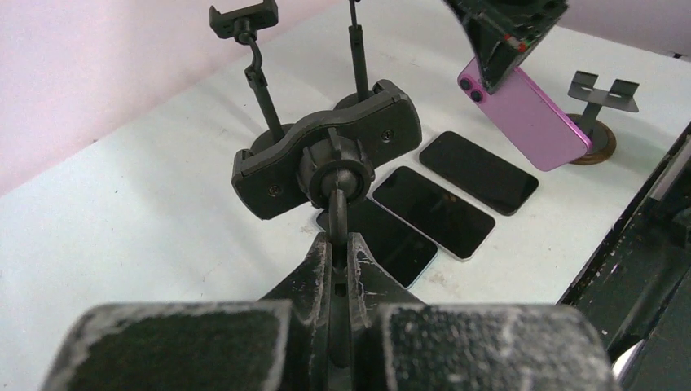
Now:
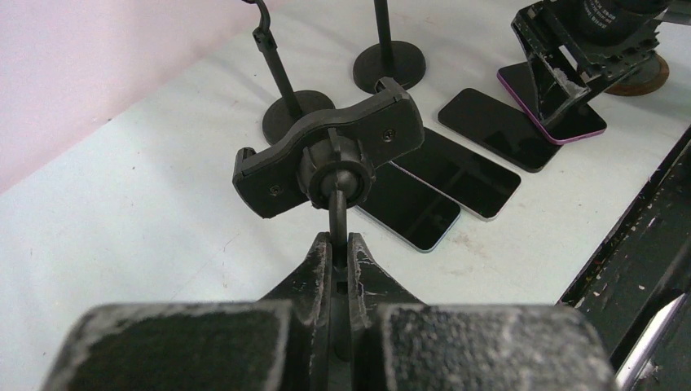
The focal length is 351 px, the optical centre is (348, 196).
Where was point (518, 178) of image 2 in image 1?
[493, 221]
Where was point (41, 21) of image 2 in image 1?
[34, 44]
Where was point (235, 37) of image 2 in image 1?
[228, 66]
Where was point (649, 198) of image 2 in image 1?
[612, 245]
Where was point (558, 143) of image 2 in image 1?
[532, 188]
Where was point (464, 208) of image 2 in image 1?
[440, 248]
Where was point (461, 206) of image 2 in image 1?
[438, 245]
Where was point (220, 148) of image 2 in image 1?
[206, 176]
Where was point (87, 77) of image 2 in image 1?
[76, 99]
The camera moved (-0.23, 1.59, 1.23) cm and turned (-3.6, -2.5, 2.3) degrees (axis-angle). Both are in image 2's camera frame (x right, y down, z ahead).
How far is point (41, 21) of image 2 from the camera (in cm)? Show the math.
Match in image 1: (34, 44)
Lens distortion: small
With the camera's turn undone = (34, 44) rotated by (3.6, 2.5, -2.3) degrees = (46, 36)
Shift in y = 36 − 21 = 15 px
Pixels from centre = 36 − 196 = -160 px
Depth = (focal length × move down − pixels from centre × move ahead) ÷ shift = (351 × 1.59 − (-160) × 1.23) ÷ 15 = (558.09 − (-196.8)) ÷ 15 = 754.89 ÷ 15 = 50.3 cm
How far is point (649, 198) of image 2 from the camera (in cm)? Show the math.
Match in image 1: (612, 245)
Lens distortion: small
With the camera's turn undone = (612, 245) rotated by (3.6, 2.5, -2.3) degrees = (637, 213)
Shift in y = 213 − 198 = 15 px
Pixels from centre = 213 − 196 = 17 px
Depth = (focal length × move down − pixels from centre × move ahead) ÷ shift = (351 × 1.59 − 17 × 1.23) ÷ 15 = (558.09 − 20.91) ÷ 15 = 537.18 ÷ 15 = 35.8 cm
